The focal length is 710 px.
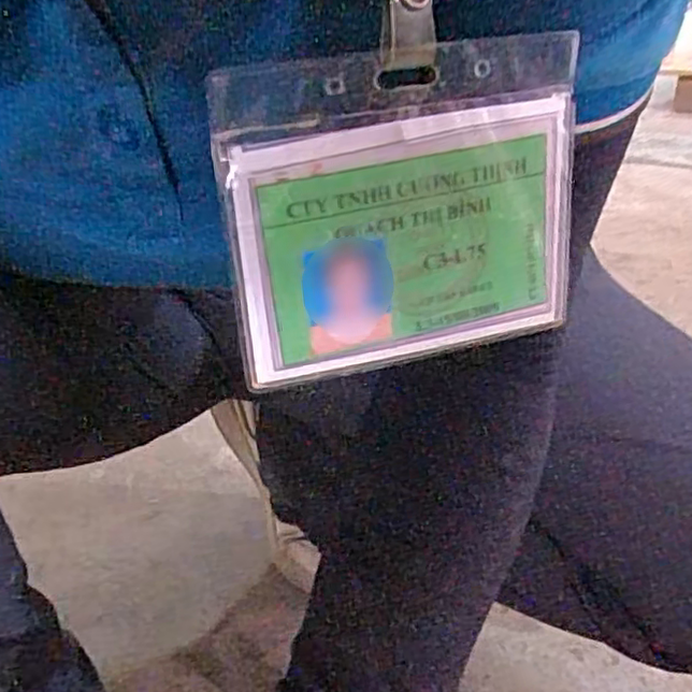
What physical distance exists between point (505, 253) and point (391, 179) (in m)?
0.042

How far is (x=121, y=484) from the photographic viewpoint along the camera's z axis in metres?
0.680

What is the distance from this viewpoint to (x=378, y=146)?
0.590ft

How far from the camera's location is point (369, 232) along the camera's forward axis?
186mm

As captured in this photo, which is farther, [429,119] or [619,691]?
[619,691]

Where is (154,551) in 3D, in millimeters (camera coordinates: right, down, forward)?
(-163, 174, 598)

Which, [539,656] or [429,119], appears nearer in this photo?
[429,119]

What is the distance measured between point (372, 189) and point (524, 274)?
5.5cm

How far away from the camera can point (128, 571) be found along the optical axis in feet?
1.890

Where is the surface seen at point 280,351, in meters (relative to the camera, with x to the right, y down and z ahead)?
(-0.018, 0.002, 0.193)

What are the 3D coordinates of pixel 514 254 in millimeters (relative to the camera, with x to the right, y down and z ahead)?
(48, -26, 203)

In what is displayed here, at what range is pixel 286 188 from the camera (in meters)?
0.175

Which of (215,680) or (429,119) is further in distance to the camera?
(215,680)

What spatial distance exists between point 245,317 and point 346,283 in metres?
0.029

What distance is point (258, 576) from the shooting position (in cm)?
56.4

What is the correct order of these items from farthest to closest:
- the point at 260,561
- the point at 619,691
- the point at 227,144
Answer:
1. the point at 260,561
2. the point at 619,691
3. the point at 227,144

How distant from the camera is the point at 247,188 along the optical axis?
173mm

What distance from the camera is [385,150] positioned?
0.181 metres

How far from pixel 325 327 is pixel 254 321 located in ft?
0.065

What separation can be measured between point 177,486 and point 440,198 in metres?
0.550

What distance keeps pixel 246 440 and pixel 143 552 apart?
0.439ft

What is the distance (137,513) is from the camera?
0.644 m

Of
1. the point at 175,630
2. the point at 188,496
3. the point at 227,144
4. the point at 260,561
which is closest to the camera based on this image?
the point at 227,144
